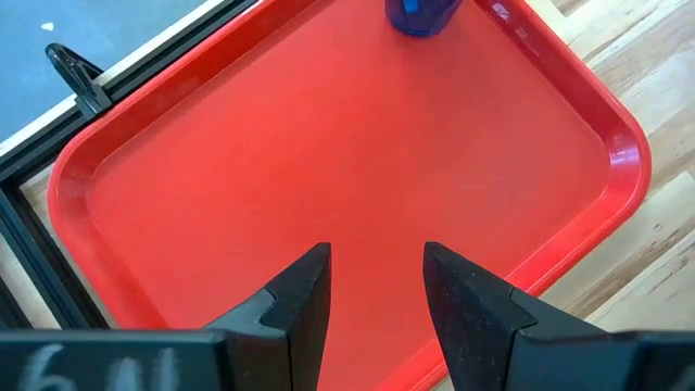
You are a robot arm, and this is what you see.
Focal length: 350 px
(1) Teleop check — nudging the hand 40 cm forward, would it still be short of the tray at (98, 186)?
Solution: nope
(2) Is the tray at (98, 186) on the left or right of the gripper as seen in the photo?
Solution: left
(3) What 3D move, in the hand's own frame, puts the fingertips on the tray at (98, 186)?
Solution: 24.5 cm to the left, then 4.4 cm down, then 21.1 cm forward
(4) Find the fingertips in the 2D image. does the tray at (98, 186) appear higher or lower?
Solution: higher
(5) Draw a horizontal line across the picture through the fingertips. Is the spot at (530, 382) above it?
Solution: nope
